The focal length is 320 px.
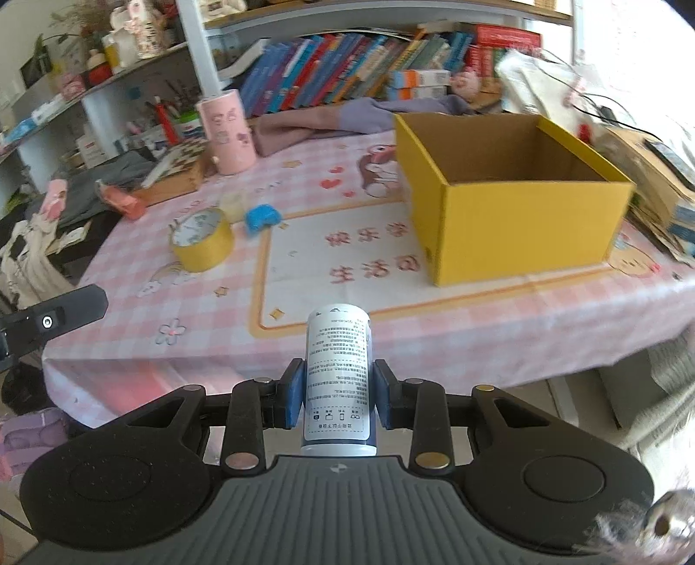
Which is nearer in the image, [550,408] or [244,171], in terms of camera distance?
[244,171]

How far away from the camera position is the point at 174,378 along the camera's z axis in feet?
1.067

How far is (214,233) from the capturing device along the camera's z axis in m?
0.371

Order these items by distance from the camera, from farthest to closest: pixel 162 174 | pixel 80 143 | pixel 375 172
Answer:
pixel 80 143 → pixel 162 174 → pixel 375 172

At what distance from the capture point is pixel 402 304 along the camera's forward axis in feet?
1.007

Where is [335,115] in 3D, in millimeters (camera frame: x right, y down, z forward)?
(-1, -360, 603)

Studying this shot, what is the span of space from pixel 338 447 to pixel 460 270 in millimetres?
243

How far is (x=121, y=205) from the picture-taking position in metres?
0.511

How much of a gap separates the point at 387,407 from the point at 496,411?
3.3cm

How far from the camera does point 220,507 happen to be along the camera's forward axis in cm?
4.3

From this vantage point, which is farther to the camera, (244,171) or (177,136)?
(177,136)

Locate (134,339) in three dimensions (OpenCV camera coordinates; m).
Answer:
(-0.235, 0.058, 0.324)

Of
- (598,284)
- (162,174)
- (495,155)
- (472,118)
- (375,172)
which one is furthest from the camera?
(162,174)

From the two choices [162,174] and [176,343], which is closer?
[176,343]

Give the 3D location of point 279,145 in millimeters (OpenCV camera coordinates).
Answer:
(-116, -297, 615)

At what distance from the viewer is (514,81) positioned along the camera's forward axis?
47.4 cm

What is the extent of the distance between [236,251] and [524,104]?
0.570 metres

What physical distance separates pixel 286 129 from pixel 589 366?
0.714m

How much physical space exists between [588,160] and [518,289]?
0.645 ft

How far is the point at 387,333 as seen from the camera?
0.943 ft

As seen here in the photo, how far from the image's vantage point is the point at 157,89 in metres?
0.778

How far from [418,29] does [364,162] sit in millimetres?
452

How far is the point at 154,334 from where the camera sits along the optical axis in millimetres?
324
